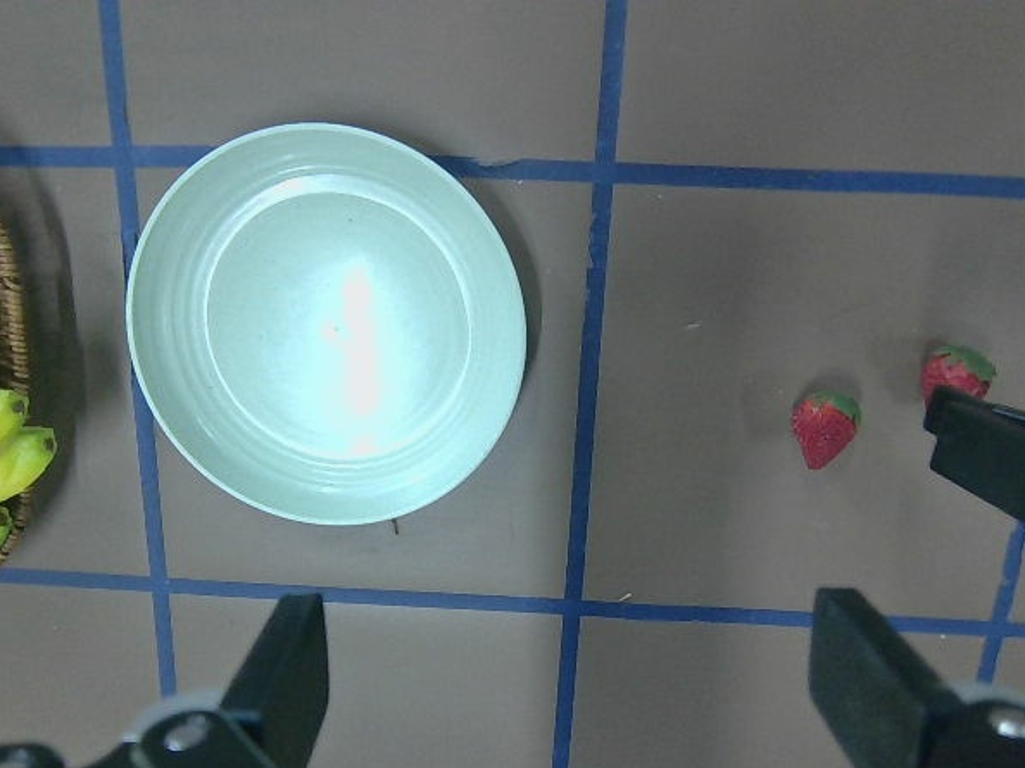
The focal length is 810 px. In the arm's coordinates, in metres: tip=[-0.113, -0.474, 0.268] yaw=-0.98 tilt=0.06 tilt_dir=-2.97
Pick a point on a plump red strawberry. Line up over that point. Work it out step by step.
Plump red strawberry: pixel (827, 418)
Where the gripper would land: (554, 353)
Error right in the image ≈ 0.133 m
Error up in the image ≈ -0.029 m
Image right, in the arm's axes = (cos(yaw), sin(yaw)) = (cos(-0.98), sin(-0.98)) = (0.557, -0.830)
Image up, in the arm's axes = (-sin(yaw), cos(yaw)) = (0.830, 0.557)
Move = error right × image right + error up × image up = 0.133 × (0.557, -0.830) + (-0.029) × (0.830, 0.557) = (0.050, -0.127) m
Goal = tip + move = (-0.113, -0.474) + (0.050, -0.127) = (-0.063, -0.601) m
Length of the move = √(0.050² + (-0.127)²) = 0.136 m
Already lined up (within 0.02 m)? 0.136 ≥ 0.02, so no
